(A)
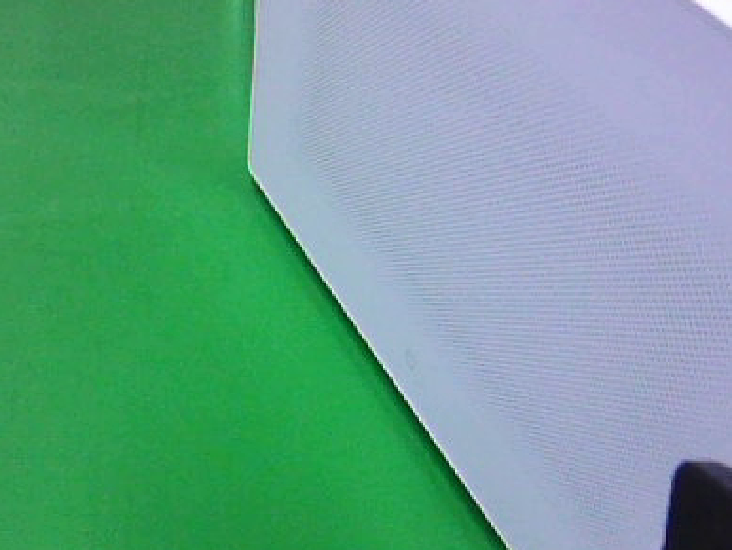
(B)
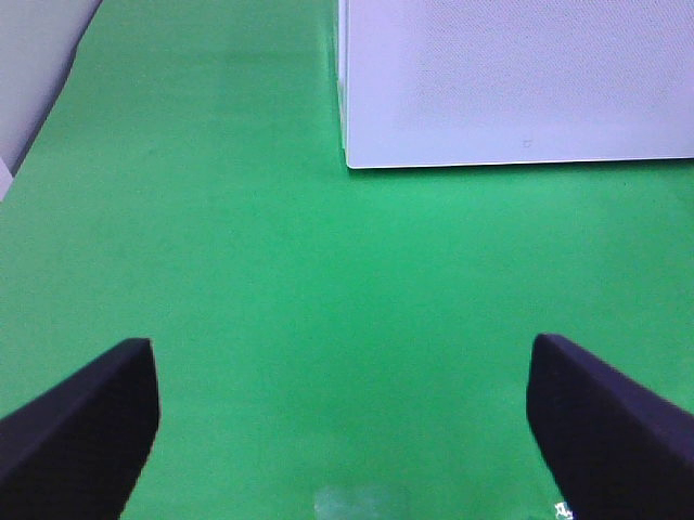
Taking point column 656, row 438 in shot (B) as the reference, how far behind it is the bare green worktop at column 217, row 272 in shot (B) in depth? ~13.9 in.
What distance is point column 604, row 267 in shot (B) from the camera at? ~16.8 in.
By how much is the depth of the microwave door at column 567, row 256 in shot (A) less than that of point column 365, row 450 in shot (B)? 1.9 in.
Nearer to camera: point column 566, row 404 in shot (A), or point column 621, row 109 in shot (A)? Point column 621, row 109 in shot (A).
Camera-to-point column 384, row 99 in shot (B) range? ~16.9 in.
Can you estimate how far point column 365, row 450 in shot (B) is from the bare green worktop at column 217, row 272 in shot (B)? ~7.2 in.
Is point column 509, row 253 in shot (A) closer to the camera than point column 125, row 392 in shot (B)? No.
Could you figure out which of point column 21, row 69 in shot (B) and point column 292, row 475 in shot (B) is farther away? Point column 21, row 69 in shot (B).
